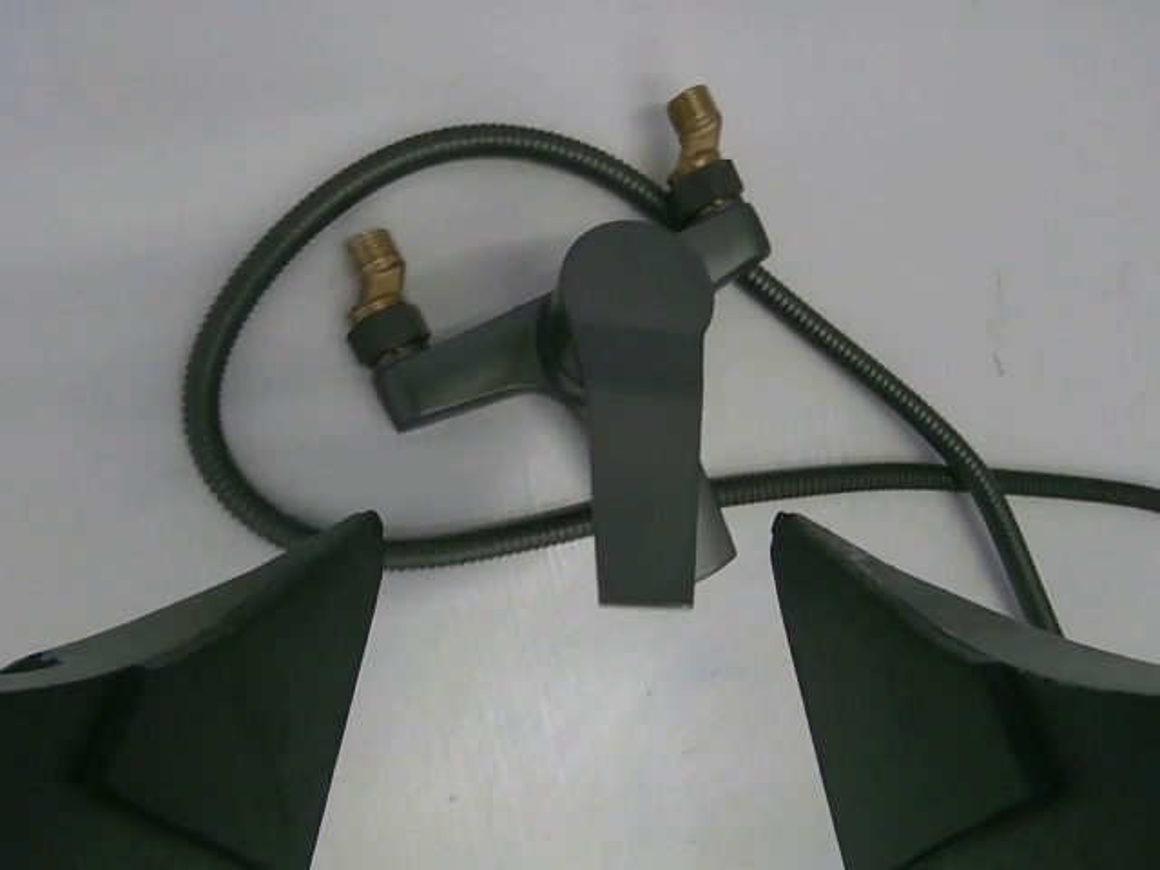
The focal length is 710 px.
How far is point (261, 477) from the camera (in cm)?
28.3
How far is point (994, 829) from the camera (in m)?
0.071
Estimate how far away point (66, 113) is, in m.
0.264
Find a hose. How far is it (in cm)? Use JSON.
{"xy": [396, 162], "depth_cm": 28.5}
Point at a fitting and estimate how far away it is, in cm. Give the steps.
Position in the image: (695, 116)
Opposite edges: (693, 87), (695, 169)
Apparent span = sqrt((695 - 693)^2 + (169 - 87)^2) = 82 px
Physical span ≈ 3.3 cm
Depth = focal length * physical span / apparent span = 710 * 3.3 / 82 = 28.6 cm
